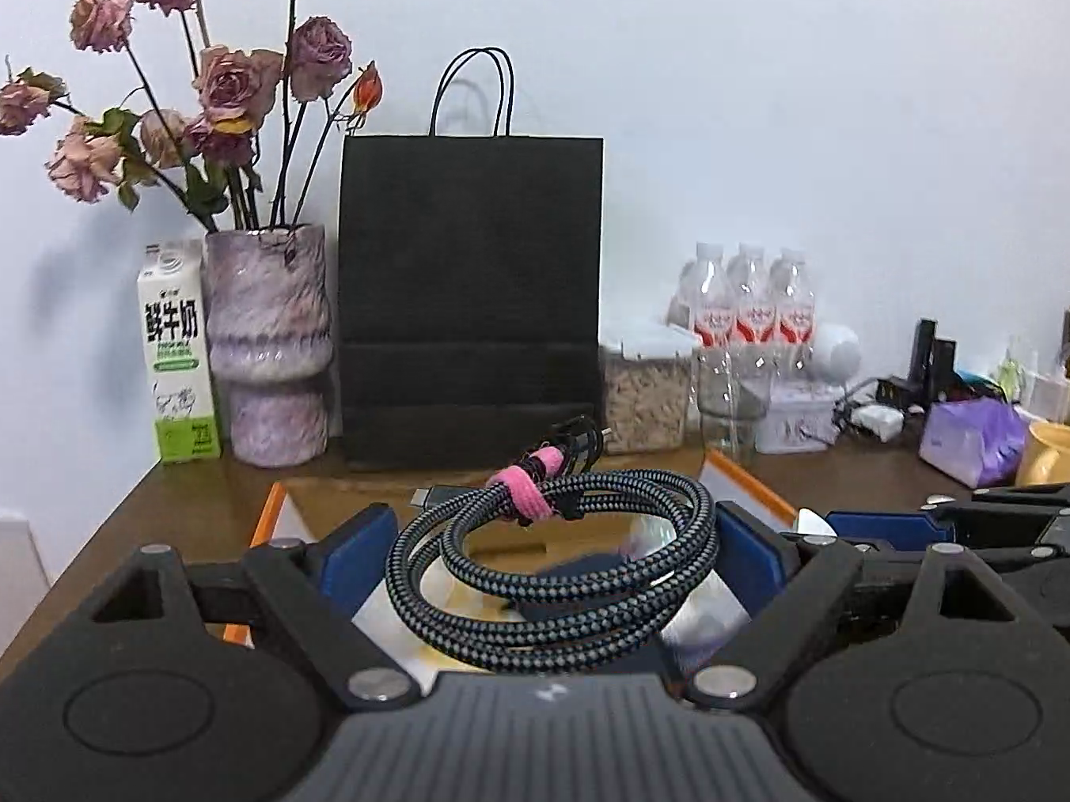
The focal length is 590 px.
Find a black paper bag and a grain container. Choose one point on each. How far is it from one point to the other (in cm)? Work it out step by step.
Black paper bag: pixel (472, 303), depth ≈ 56.7 cm
Grain container: pixel (643, 398), depth ≈ 62.5 cm
Offset in the image plane ≈ 19.7 cm
Depth offset = 62.5 - 56.7 = 5.8 cm
Straight-line distance = √(offset in the image plane² + depth offset²) = √(19.7² + 5.8²) = 20.5 cm
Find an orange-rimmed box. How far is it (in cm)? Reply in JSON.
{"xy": [749, 481], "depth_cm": 40.8}
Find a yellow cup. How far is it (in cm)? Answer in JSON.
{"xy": [1058, 453], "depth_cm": 43.3}
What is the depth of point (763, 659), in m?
0.064
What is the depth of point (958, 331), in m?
0.829
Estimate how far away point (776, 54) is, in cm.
66.4
